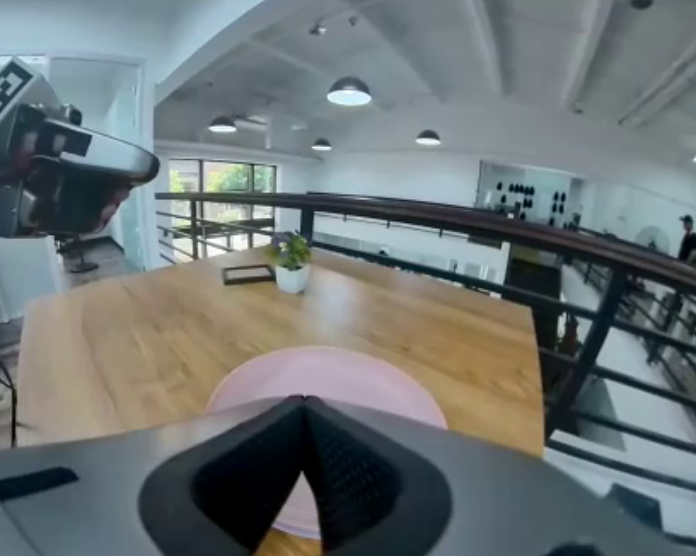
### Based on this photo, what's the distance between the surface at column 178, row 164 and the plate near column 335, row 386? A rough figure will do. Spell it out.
six hundred eight centimetres

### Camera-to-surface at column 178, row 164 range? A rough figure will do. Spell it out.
four hundred fifty-two centimetres

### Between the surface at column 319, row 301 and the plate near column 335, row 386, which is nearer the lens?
the plate near column 335, row 386

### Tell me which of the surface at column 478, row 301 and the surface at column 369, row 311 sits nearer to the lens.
the surface at column 369, row 311

